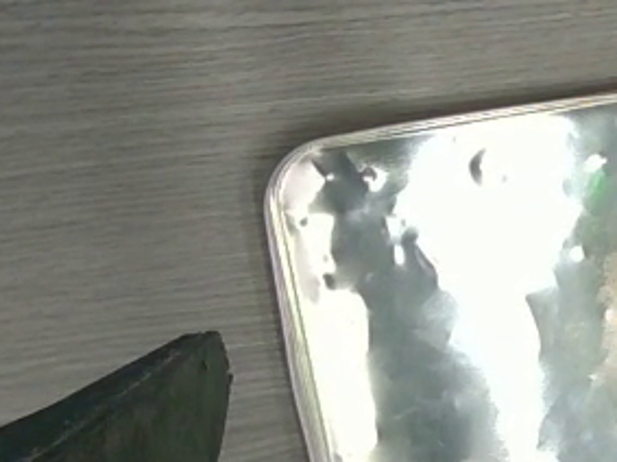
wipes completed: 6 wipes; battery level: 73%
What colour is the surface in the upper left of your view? Greyish brown
Judging from the image, how far is the point at (452, 334) from the shiny silver tray at (323, 373), in metres? Tell me briefly. About 0.045 m.
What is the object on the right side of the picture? It is a shiny, silvery metal object with a rounded corner and a raised rim, like a tray.
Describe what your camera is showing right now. A shiny, silvery object with a rimmed, rounded corner lies on a grey-brown streaked surface, with a dark shape poking in at the lower left.
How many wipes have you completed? You have completed 6 wipes.
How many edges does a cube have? A cube has twelve edges.
